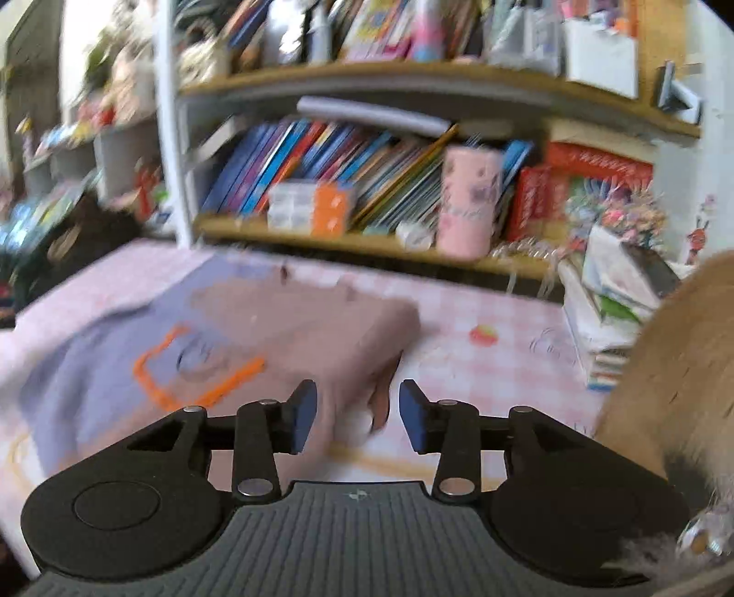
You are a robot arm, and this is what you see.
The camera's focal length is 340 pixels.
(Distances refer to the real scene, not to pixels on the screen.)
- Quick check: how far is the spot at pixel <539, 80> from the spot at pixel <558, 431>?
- Around 45.6 centimeters.
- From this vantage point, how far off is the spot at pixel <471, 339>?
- Approximately 39.4 centimeters.
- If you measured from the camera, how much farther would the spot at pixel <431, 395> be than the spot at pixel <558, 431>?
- It's 25.0 centimeters deeper.
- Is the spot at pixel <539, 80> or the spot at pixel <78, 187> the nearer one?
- The spot at pixel <539, 80> is closer.
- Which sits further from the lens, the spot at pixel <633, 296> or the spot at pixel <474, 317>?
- The farther one is the spot at pixel <474, 317>.
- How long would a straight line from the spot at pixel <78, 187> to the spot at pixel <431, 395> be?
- I get 82.8 centimeters.
